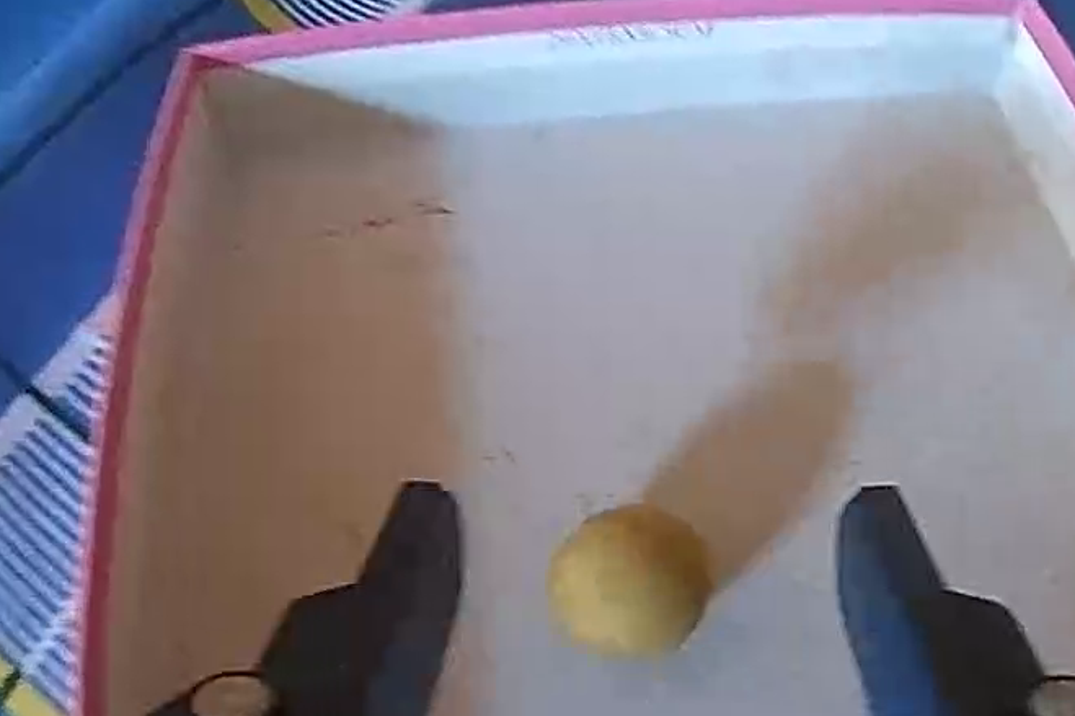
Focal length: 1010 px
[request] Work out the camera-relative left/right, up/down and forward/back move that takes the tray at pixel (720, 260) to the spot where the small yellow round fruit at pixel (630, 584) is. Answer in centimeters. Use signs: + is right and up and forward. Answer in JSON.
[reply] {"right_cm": -1.7, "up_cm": -4.5, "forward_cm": -6.3}
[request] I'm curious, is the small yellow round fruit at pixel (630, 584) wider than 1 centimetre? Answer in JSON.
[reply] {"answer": true}
